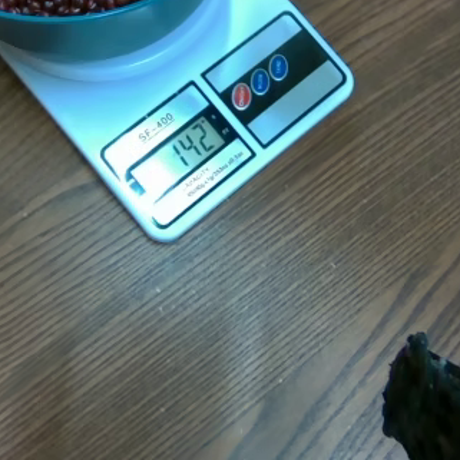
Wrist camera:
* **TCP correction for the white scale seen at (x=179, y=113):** Right 2 mm, then up 3 mm
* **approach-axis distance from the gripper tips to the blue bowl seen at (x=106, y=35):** 142 mm
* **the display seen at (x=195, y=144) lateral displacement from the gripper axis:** Right 11 mm
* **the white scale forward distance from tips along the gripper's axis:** 185 mm
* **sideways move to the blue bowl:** Left 30 mm
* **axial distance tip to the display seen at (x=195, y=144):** 176 mm
